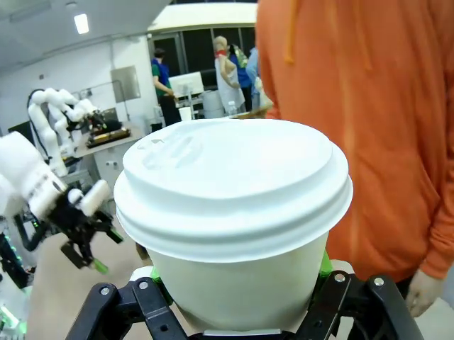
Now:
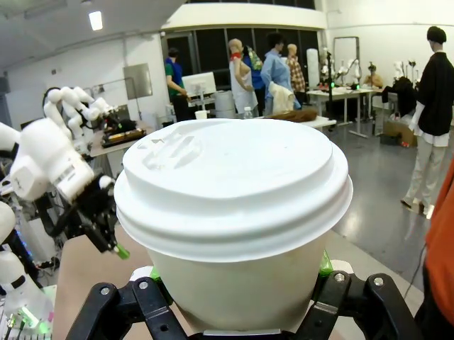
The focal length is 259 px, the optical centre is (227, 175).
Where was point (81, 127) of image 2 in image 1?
[68, 129]
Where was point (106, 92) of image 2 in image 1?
[93, 96]
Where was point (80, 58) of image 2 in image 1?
[67, 62]
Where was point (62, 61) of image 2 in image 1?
[50, 65]
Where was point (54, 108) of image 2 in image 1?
[38, 109]
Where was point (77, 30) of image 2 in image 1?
[63, 33]
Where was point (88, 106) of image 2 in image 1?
[73, 107]
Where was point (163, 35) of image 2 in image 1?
[150, 37]
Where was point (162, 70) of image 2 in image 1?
[150, 72]
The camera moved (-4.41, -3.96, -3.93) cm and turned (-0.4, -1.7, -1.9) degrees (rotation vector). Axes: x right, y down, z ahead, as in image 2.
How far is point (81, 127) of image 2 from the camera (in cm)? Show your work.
In image 1: (68, 129)
Lens distortion: too large to triangulate
Depth ≈ 262.9 cm
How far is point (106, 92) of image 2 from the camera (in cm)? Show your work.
In image 1: (93, 96)
Lens distortion: too large to triangulate
Depth ≈ 528.1 cm
